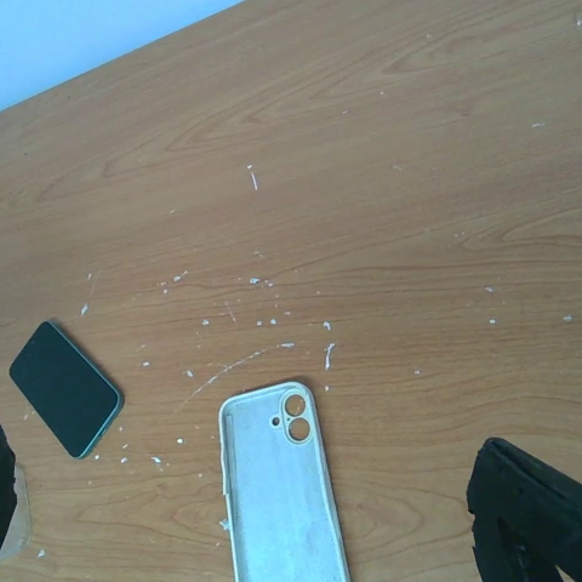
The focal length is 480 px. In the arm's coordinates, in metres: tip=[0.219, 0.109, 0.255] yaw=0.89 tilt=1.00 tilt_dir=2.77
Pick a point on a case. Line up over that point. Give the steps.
Case: at (281, 512)
Where the gripper would land: (415, 495)
Error right in the picture ≈ -0.089 m
Error up in the picture ≈ -0.009 m
Picture right, in the arm's axes = (cos(yaw), sin(yaw)) = (cos(0.89), sin(0.89)) = (0.629, 0.777)
Picture up, in the arm's axes = (-sin(yaw), cos(yaw)) = (-0.777, 0.629)
Move = error right · picture right + error up · picture up = -0.089 · (0.629, 0.777) + (-0.009) · (-0.777, 0.629) = (-0.049, -0.075) m
New position = tip + move = (0.219, 0.109) + (-0.049, -0.075) = (0.170, 0.034) m
Distance to move = √((-0.049)² + (-0.075)²) = 0.090 m
Lined up already (within 0.02 m)? 0.090 ≥ 0.02, so no
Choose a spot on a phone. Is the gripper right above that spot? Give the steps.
Phone: at (72, 394)
Where the gripper would land: (415, 495)
Error right in the picture ≈ -0.293 m
Error up in the picture ≈ 0.092 m
Picture right, in the arm's axes = (cos(yaw), sin(yaw)) = (cos(0.89), sin(0.89)) = (0.629, 0.777)
Picture up, in the arm's axes = (-sin(yaw), cos(yaw)) = (-0.777, 0.629)
Move = error right · picture right + error up · picture up = -0.293 · (0.629, 0.777) + 0.092 · (-0.777, 0.629) = (-0.256, -0.170) m
New position = tip + move = (0.219, 0.109) + (-0.256, -0.170) = (-0.037, -0.061) m
Distance to move = √((-0.256)² + (-0.170)²) = 0.307 m
Lined up (within 0.02 m)? 0.307 ≥ 0.02, so no
